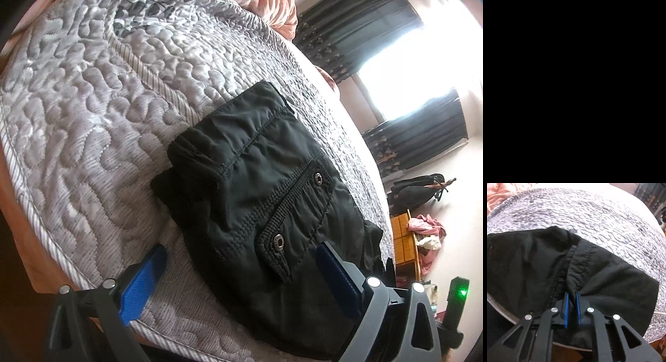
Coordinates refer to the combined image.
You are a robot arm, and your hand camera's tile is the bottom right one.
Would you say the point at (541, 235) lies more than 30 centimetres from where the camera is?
no

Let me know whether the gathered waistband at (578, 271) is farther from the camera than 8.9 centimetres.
yes

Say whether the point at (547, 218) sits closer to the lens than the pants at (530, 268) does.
no

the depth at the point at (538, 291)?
14.3 centimetres

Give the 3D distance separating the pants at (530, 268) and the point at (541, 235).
8.0 centimetres

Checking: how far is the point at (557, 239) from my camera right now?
17.0 centimetres

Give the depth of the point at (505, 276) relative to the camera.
14.3 centimetres

